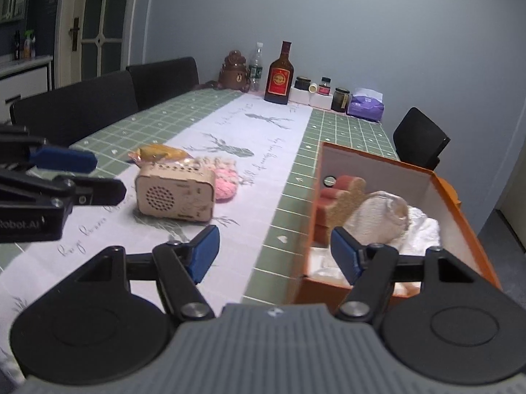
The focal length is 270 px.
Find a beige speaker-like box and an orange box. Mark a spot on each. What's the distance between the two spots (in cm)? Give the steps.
Beige speaker-like box: pixel (170, 190), depth ≈ 35.7 cm
Orange box: pixel (418, 185), depth ≈ 43.9 cm
Gap in the image plane ≈ 40.0 cm
Depth gap = 43.9 - 35.7 = 8.2 cm
Straight-line distance = sqrt(gap in the image plane^2 + depth gap^2) = sqrt(40.0^2 + 8.2^2) = 40.8 cm
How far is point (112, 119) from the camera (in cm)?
65.6
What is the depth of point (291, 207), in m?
0.468
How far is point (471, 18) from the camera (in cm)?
87.7
